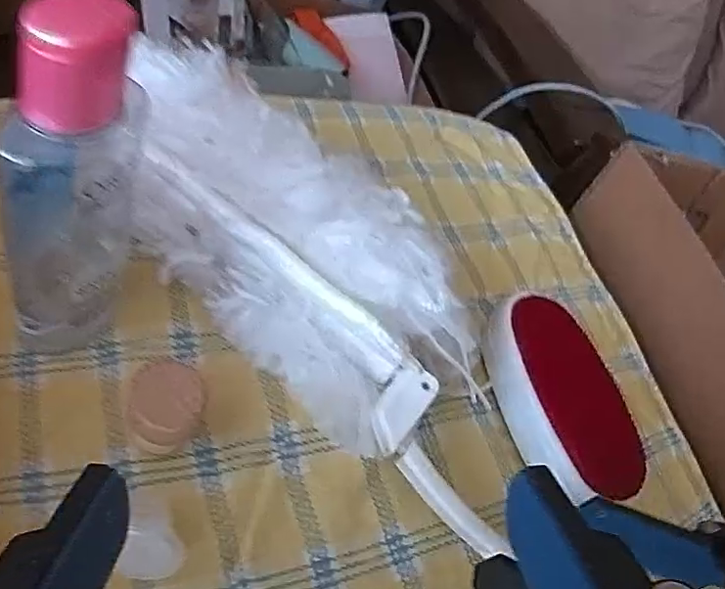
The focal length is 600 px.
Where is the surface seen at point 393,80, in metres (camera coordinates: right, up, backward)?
(0.043, 0.275, -0.743)

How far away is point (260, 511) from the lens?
0.187 meters

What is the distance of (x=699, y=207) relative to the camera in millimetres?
435

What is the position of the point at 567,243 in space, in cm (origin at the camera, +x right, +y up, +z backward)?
(12.2, 3.1, -34.4)

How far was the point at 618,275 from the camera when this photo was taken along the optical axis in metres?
0.349

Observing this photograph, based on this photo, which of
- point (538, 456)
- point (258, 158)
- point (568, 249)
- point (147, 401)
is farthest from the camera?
point (568, 249)

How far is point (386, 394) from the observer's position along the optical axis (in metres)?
0.204

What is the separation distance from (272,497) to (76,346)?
86 mm

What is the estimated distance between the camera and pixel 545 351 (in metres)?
0.247

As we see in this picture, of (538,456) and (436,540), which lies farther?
(538,456)

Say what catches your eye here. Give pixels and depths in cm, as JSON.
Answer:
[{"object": "small jars", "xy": [165, 411], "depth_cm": 16.5}]

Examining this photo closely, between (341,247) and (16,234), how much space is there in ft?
0.340

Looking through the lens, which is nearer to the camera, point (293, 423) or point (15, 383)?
point (15, 383)

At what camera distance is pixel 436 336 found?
0.206 m

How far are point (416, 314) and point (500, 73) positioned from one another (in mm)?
527

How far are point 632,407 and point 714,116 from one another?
1.201m

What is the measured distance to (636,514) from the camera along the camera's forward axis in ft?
0.581

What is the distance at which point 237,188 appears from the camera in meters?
0.203
